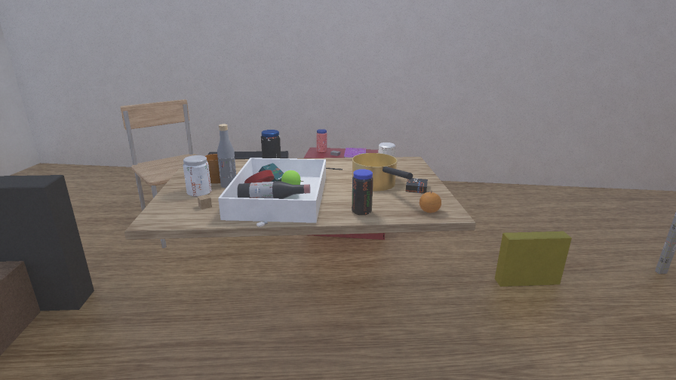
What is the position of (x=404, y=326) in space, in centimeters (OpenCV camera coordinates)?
(31.8, 65.9, 197.8)

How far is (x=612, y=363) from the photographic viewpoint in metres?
1.777

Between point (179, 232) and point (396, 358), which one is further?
point (396, 358)

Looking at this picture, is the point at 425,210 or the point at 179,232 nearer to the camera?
the point at 179,232

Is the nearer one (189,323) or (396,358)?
(396,358)

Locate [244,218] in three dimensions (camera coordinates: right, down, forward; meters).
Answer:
(-0.292, 0.088, 1.277)

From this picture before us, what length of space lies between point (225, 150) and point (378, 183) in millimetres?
566

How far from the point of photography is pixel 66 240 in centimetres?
197.1

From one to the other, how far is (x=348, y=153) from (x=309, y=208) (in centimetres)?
144.1

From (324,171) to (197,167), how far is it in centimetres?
44.7

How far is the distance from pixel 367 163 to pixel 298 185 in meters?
0.412

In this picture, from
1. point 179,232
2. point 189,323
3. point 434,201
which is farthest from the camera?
point 189,323

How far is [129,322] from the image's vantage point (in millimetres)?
1994

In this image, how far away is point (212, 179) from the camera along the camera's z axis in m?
1.561

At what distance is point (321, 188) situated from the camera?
56.82 inches

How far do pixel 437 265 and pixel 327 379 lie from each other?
3.529 ft

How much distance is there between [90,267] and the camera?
2.433m

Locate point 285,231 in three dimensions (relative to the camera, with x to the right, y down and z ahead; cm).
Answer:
(-15.9, 12.7, 125.0)

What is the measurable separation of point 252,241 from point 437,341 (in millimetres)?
1375

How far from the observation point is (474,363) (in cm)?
177.1

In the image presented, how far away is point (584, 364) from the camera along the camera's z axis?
5.800ft

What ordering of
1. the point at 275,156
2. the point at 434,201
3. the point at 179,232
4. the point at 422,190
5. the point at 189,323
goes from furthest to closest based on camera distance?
the point at 189,323
the point at 275,156
the point at 422,190
the point at 434,201
the point at 179,232

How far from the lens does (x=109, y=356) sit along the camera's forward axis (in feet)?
5.880
